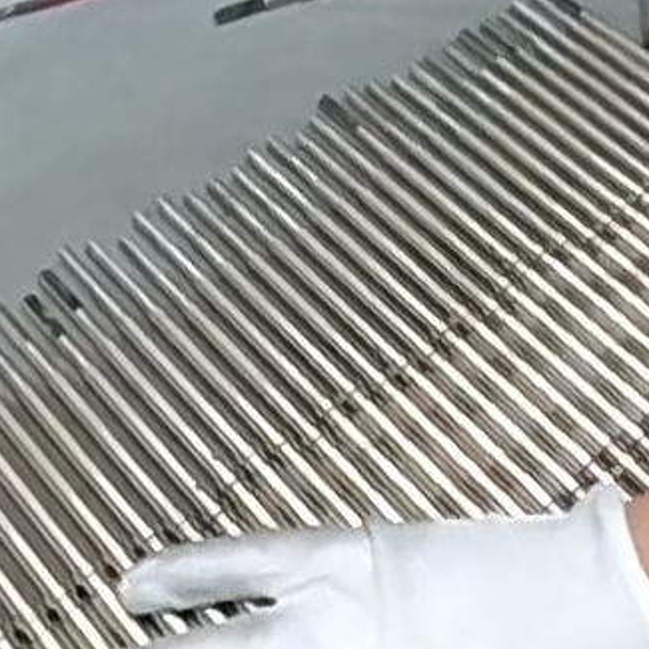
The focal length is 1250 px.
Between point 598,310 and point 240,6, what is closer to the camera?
point 598,310

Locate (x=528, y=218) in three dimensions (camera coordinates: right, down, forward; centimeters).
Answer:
(7.5, -3.9, 45.5)

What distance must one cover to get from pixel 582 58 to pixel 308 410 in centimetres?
20.2

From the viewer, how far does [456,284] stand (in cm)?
43.7

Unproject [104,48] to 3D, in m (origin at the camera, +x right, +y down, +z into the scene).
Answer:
(-0.088, -0.110, 0.499)

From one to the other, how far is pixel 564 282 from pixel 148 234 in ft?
0.486

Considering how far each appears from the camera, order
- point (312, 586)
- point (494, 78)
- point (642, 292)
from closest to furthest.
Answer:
point (312, 586) < point (642, 292) < point (494, 78)

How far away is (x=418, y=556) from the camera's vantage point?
1.142ft

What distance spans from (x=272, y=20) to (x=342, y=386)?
0.584 feet

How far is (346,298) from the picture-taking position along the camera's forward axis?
1.416 feet

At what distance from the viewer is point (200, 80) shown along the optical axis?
0.492m

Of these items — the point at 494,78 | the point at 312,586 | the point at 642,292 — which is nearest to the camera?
the point at 312,586

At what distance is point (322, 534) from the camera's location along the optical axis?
0.361 meters

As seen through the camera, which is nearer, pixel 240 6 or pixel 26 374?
pixel 26 374

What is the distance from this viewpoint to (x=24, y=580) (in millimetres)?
372

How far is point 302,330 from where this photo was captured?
0.425 m

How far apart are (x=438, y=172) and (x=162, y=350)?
126mm

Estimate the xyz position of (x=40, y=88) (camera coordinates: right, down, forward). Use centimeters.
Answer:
(-10.9, -9.1, 48.3)

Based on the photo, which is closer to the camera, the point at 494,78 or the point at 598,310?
the point at 598,310

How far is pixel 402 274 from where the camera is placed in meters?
0.439

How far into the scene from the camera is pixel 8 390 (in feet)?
1.343

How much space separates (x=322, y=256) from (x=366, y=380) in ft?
0.174

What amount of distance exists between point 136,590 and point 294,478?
6.0 cm
